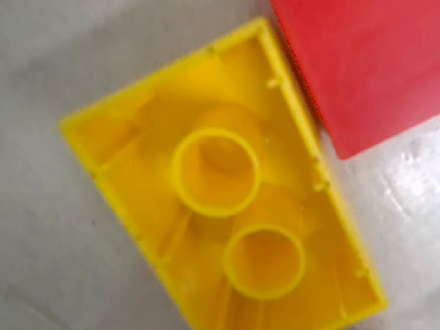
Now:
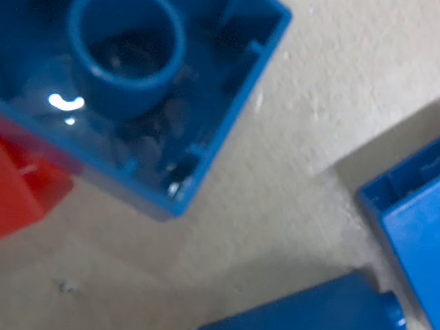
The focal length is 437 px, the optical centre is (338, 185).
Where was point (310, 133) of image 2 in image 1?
out of view
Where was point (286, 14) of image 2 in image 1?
out of view
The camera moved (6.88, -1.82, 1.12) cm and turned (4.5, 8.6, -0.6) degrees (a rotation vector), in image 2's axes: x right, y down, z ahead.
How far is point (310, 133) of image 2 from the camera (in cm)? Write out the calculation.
In image 1: out of view, so can't triangulate
Depth ≈ 8.9 cm
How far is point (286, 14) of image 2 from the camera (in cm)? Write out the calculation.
In image 1: out of view, so can't triangulate
Depth ≈ 6.3 cm
